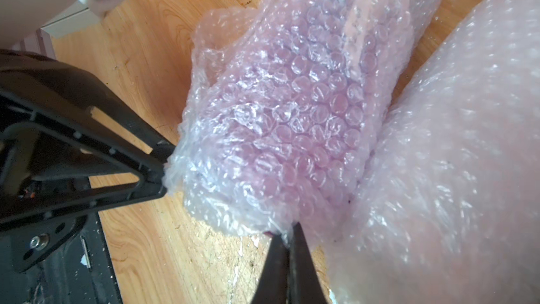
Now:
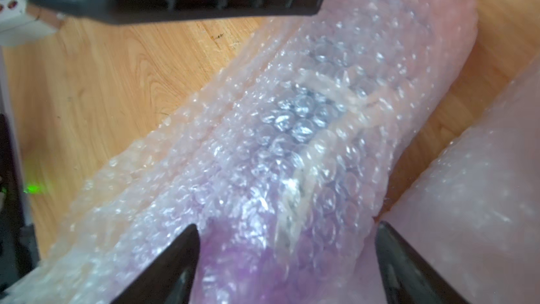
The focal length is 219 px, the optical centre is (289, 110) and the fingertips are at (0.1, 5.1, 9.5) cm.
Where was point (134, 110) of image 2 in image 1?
[177, 67]
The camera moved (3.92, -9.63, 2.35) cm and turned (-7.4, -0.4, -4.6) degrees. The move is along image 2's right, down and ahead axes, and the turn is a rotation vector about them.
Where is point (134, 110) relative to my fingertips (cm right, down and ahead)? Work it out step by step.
Same point in image 1: (177, 67)
Lens distortion: small
Without the rotation = (177, 67) rotated by (7.4, 0.4, 4.6) degrees = (180, 28)
Shift in y = 28 - 110 = -82 px
Pixels from centre = 28 - 110 = -82 px
Depth = (focal length * move down - pixels from centre * move ahead) / shift = (219 * (-9.63) - (-82) * 2.35) / (-82) = (-2108.97 - (-192.7)) / (-82) = -1916.27 / (-82) = 23.4 cm
Right of the camera = (x - centre x) * depth / focal length = (134 - 289) * 23.4 / 219 = -16.6 cm
Down from the camera = (y - centre y) * depth / focal length = (110 - 110) * 23.4 / 219 = 0.0 cm
From the fingertips = (right, down, depth) - fingertips = (-16.6, 0.0, 23.4) - (0.1, 5.1, 9.5) = (-16.7, -5.1, 13.9) cm
Between the fingers? no
